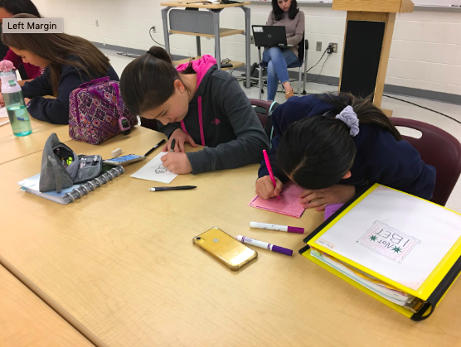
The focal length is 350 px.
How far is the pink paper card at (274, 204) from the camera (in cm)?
102.9
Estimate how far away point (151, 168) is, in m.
1.218
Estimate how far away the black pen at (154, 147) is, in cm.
141.1
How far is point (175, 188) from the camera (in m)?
1.112
